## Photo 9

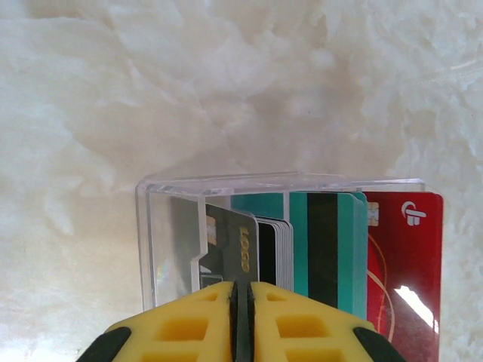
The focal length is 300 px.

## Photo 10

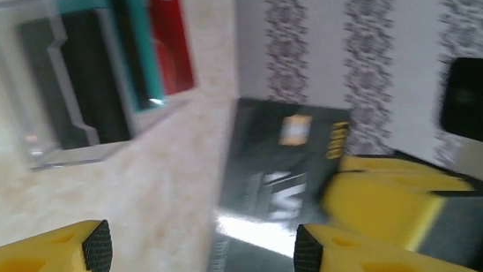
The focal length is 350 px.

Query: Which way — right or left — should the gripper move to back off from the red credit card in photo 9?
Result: left
